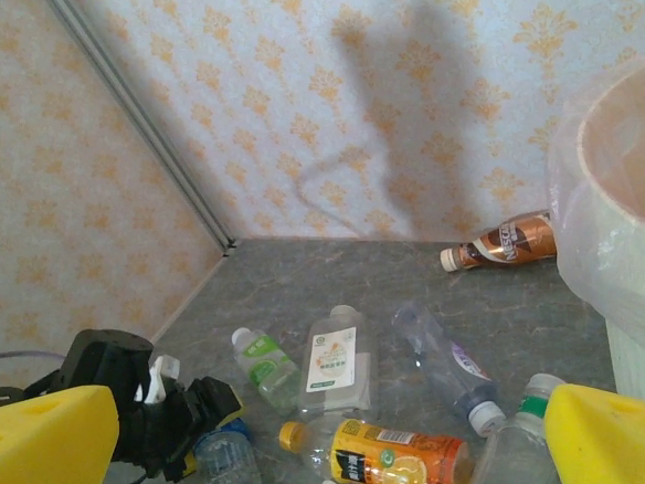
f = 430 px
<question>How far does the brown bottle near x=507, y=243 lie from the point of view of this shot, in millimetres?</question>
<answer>560</answer>
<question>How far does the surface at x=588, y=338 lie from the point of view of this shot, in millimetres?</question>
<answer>469</answer>
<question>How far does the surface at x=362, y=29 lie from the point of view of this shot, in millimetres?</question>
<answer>533</answer>
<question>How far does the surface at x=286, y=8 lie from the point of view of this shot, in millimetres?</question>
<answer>565</answer>
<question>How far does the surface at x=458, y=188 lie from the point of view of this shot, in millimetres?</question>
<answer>620</answer>
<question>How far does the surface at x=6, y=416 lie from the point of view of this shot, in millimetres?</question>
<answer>77</answer>
